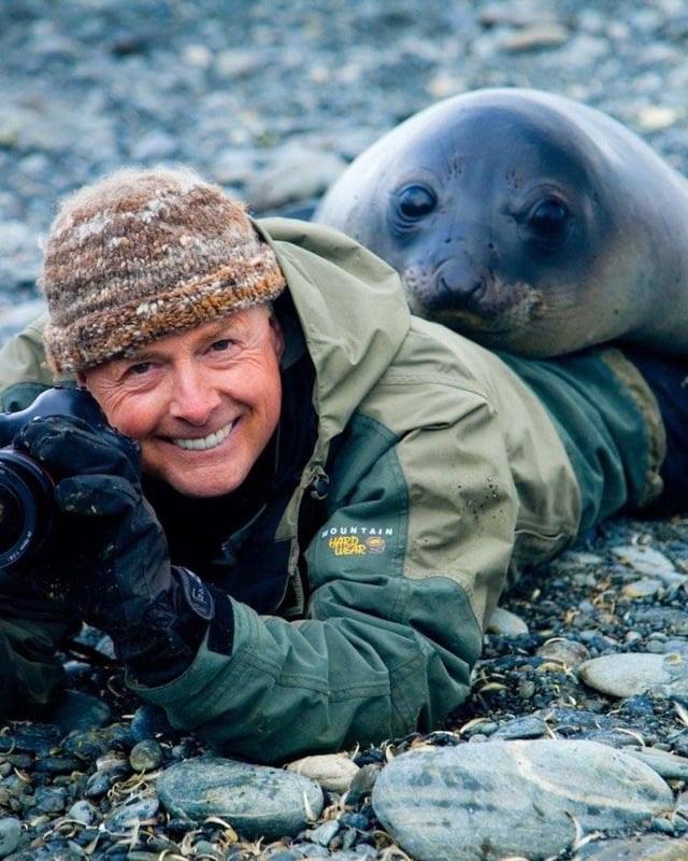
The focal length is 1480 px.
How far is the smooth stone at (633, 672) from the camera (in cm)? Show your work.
Edges: (578, 675), (687, 675)
Physical size: about 24.4 cm
Size in pixels = 687 - 578 = 109 px
Depth = focal length * physical size / size in pixels = 1480 * 24.4 / 109 = 331.3 cm
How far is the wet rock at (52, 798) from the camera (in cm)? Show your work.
Edges: (34, 799), (66, 799)
Physical size: about 6.5 cm
Size in pixels = 66 - 34 = 32 px
Depth = focal length * physical size / size in pixels = 1480 * 6.5 / 32 = 300.6 cm
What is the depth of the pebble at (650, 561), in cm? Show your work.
Edges: (612, 549), (687, 577)
Physical size: about 22.9 cm
Size in pixels = sqrt((687 - 612)^2 + (577 - 549)^2) = 80 px
Depth = focal length * physical size / size in pixels = 1480 * 22.9 / 80 = 423.6 cm
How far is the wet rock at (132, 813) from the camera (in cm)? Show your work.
Edges: (105, 825), (159, 802)
Physical size: about 10.9 cm
Size in pixels = sqrt((159 - 105)^2 + (825 - 802)^2) = 59 px
Depth = focal length * physical size / size in pixels = 1480 * 10.9 / 59 = 273.4 cm
